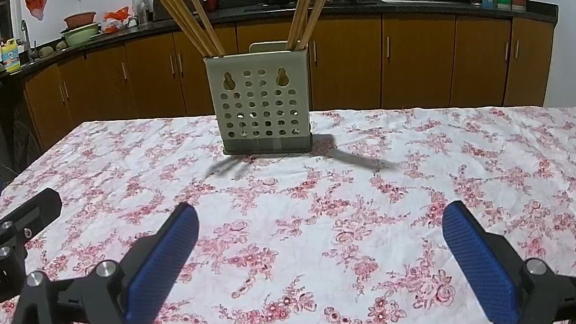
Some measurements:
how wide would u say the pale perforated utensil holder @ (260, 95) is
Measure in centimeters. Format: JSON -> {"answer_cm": 12.9}
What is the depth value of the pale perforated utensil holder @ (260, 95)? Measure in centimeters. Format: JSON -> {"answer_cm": 37.8}
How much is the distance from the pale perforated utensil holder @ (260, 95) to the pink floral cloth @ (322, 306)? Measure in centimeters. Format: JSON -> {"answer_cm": 26.5}
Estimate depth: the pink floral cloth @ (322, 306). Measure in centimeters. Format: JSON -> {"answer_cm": 19.7}
